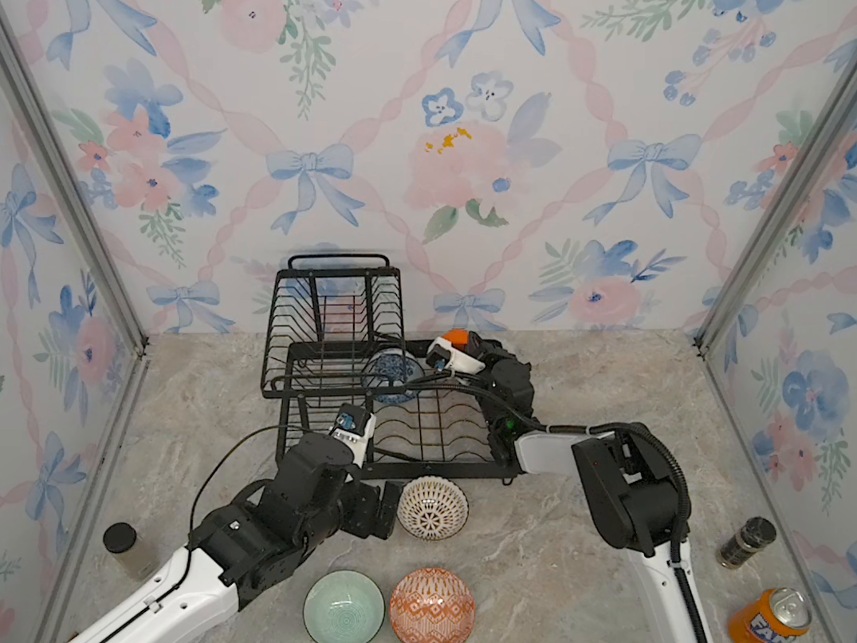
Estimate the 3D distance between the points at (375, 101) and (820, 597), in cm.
104.7
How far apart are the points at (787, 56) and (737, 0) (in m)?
0.121
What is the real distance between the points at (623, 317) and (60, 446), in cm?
109.2
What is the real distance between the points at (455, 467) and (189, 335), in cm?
63.0
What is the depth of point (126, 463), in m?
1.048
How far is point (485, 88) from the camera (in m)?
0.896
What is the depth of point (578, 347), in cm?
122.7
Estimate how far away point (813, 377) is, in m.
0.972
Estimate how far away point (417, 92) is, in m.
0.897
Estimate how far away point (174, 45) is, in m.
0.843
